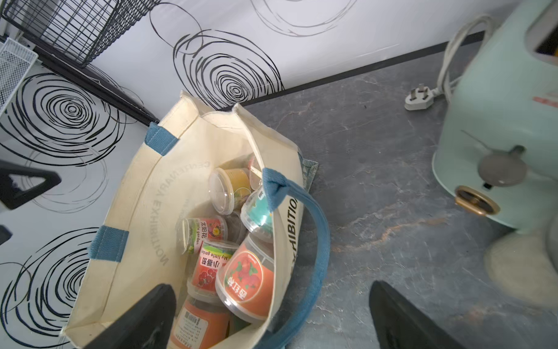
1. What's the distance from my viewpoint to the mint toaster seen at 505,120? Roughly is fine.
~15 centimetres
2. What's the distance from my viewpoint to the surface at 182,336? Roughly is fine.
~26 centimetres
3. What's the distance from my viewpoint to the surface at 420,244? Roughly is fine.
~28 centimetres
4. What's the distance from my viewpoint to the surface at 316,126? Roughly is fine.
~43 centimetres
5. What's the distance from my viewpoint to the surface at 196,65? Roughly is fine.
~55 centimetres
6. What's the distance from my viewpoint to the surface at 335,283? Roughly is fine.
~32 centimetres
